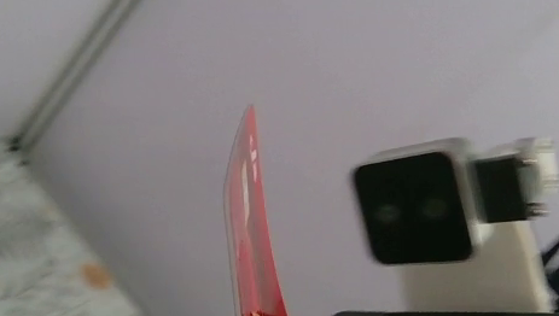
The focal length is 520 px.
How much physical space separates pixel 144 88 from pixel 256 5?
0.20 meters

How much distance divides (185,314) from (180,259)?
81mm

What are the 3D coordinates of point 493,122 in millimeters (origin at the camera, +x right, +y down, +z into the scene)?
(243, -39, 623)

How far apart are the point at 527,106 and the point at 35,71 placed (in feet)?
2.08

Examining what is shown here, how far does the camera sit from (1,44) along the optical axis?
2.089ft

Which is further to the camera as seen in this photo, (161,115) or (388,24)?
(161,115)

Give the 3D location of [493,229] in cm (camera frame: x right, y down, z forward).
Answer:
(7.6, 2.6, 19.2)

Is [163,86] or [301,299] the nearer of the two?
[301,299]

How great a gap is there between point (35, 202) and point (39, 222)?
0.133 ft

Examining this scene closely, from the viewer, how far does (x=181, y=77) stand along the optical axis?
731mm

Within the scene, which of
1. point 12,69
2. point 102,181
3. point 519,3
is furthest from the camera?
point 102,181

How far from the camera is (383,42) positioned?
2.147 feet

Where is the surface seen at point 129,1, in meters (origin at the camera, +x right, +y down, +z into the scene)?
(-0.212, -0.218, 0.737)

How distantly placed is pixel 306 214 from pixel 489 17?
1.029 ft

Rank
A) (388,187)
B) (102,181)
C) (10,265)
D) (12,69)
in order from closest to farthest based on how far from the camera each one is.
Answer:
(388,187), (10,265), (12,69), (102,181)

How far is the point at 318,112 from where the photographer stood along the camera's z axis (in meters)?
0.68

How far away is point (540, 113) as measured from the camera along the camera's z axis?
610 millimetres

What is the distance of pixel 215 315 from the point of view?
0.73 m

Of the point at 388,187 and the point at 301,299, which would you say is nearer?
the point at 388,187

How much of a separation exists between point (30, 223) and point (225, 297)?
280mm

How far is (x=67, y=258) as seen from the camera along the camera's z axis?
64.9cm

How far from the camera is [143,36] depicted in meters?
0.74

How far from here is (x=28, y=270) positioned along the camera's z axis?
1.919ft
